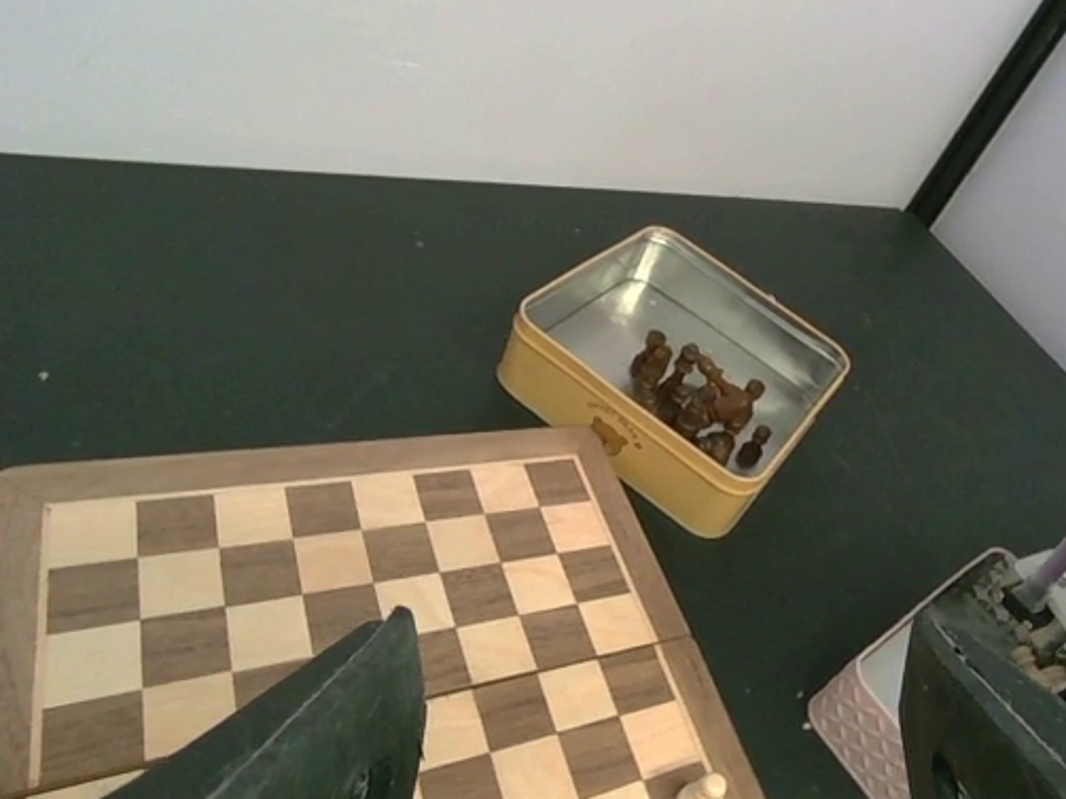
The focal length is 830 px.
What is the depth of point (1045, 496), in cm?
66.1
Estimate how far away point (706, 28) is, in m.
0.707
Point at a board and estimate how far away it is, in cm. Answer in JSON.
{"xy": [160, 588], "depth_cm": 34.2}
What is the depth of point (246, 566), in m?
0.362
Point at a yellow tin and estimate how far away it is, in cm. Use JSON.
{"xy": [579, 331], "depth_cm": 59.3}
